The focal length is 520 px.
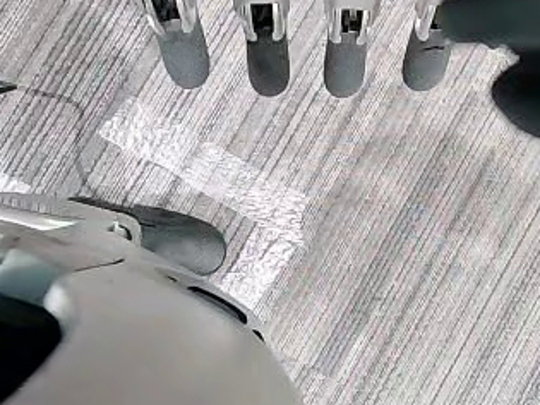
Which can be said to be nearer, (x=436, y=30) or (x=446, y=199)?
(x=436, y=30)

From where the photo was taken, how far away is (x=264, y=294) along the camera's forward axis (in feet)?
1.970

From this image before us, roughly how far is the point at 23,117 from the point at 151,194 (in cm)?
15.2

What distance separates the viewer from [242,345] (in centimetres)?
18.8

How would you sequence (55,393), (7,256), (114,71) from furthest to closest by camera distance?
1. (114,71)
2. (7,256)
3. (55,393)

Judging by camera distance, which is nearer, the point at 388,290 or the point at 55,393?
the point at 55,393

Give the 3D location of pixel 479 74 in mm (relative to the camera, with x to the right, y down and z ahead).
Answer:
(253, -155, 599)

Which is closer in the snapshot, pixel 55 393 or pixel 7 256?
pixel 55 393

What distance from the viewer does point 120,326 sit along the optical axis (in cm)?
14.0

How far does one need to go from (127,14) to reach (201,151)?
0.543 ft

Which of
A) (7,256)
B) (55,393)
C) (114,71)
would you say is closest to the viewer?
(55,393)

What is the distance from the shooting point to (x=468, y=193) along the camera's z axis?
2.013ft

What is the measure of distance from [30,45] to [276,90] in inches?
17.70

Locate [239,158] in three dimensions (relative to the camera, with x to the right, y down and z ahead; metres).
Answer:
(-0.034, -0.050, 0.583)

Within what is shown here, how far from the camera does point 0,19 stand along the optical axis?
55.4cm

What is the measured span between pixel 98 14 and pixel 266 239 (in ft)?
0.991

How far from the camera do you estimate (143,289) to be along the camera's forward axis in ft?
0.567

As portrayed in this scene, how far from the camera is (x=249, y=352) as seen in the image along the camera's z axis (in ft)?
0.619

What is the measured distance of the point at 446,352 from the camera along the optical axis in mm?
634

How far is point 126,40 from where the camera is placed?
564mm

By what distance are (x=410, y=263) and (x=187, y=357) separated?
50.9 cm

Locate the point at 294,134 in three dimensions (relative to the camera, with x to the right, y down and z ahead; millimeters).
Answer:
(27, -78, 585)

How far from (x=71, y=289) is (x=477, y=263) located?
1.870 ft
